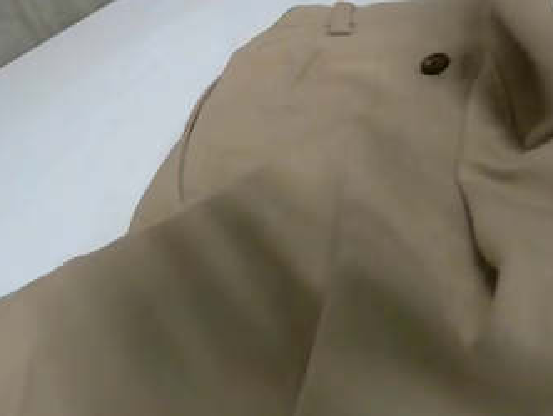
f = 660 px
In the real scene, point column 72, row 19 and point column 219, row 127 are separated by 44.4 cm, point to point.
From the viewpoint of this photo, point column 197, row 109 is 41.5 cm away.
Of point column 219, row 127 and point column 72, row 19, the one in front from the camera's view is point column 219, row 127.
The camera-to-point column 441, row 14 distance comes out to 40.5 cm.
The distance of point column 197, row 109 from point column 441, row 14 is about 16.6 cm.
